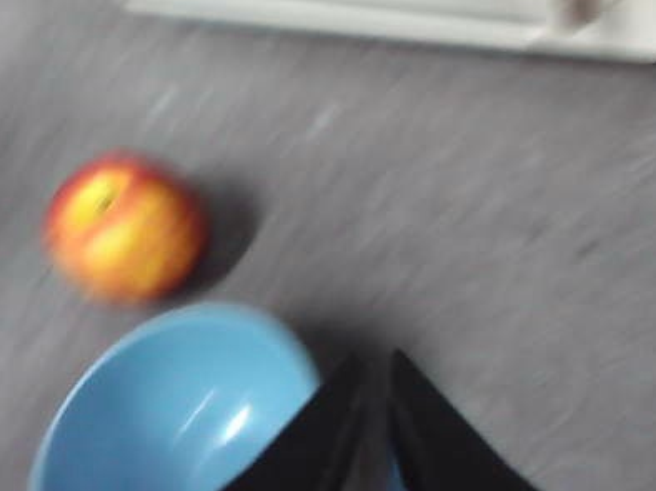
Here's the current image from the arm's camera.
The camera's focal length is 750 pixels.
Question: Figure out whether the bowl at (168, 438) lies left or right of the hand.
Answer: left

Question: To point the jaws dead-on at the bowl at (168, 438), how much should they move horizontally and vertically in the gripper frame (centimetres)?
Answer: left 8.9cm / down 14.5cm

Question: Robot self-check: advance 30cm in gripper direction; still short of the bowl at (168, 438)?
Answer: nope

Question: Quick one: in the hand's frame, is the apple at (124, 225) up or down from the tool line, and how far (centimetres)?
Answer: down 6.6cm

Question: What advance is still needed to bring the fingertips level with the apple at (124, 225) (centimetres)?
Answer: 21.4cm

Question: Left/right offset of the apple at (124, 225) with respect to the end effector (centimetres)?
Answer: left 11.5cm

